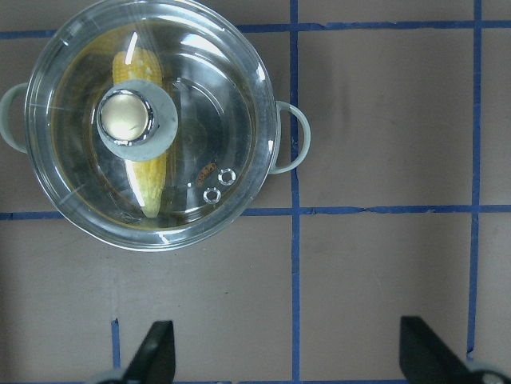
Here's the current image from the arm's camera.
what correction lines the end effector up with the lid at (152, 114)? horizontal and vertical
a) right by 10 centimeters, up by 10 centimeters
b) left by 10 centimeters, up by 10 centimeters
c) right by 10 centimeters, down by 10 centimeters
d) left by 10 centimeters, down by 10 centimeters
b)

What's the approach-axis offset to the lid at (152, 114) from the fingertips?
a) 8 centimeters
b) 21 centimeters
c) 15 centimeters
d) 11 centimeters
c)

